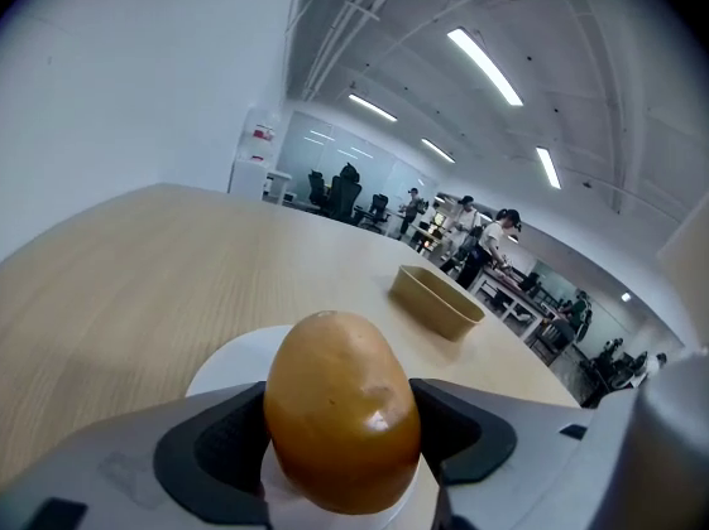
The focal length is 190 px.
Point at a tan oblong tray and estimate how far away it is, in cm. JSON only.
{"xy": [437, 300], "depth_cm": 24.9}
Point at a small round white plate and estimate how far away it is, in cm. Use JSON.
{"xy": [236, 357], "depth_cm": 10.7}
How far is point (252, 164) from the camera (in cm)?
127.2
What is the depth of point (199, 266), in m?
0.185
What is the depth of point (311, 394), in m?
0.061
